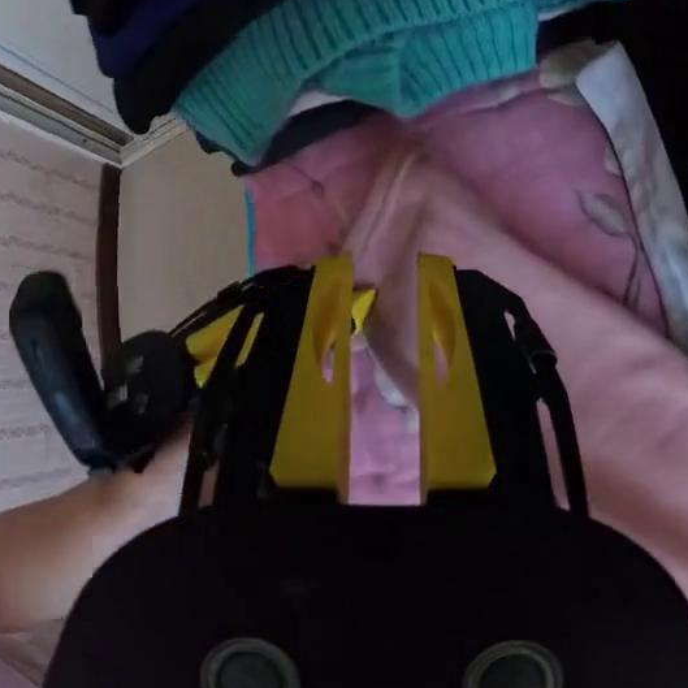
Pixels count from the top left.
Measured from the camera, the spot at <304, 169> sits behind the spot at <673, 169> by 11.1 centimeters.
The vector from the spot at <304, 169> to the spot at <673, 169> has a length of 25.0 centimeters.
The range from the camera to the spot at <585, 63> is 14.9 centimeters.
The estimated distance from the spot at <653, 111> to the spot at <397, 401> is 24.4 centimeters.
